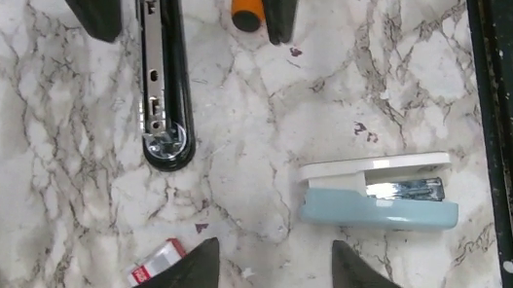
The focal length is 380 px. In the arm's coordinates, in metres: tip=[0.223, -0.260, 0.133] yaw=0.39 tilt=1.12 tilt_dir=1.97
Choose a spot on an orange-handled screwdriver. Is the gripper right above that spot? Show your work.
Orange-handled screwdriver: at (246, 9)
Spot straight below the gripper: (286, 270)
Offset right in the image ≈ -0.028 m
Offset up in the image ≈ 0.184 m
Image right, in the arm's axes = (cos(yaw), sin(yaw)) = (cos(0.39), sin(0.39)) = (0.925, 0.380)
Image up, in the arm's axes = (-sin(yaw), cos(yaw)) = (-0.380, 0.925)
Move = offset right · image right + offset up · image up = -0.028 · (0.925, 0.380) + 0.184 · (-0.380, 0.925) = (-0.096, 0.160) m
New position = tip + move = (0.223, -0.260) + (-0.096, 0.160) = (0.127, -0.100) m
Distance to move = √((-0.096)² + 0.160²) = 0.187 m
Lined up (within 0.02 m)? 0.187 ≥ 0.02, so no
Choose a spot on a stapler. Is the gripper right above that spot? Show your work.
Stapler: at (389, 192)
Spot straight below the gripper: (286, 270)
Offset right in the image ≈ 0.071 m
Offset up in the image ≈ 0.051 m
Image right, in the arm's axes = (cos(yaw), sin(yaw)) = (cos(0.39), sin(0.39)) = (0.925, 0.380)
Image up, in the arm's axes = (-sin(yaw), cos(yaw)) = (-0.380, 0.925)
Move = offset right · image right + offset up · image up = 0.071 · (0.925, 0.380) + 0.051 · (-0.380, 0.925) = (0.046, 0.074) m
New position = tip + move = (0.223, -0.260) + (0.046, 0.074) = (0.269, -0.186) m
Distance to move = √(0.046² + 0.074²) = 0.087 m
Lined up (within 0.02 m)? 0.087 ≥ 0.02, so no
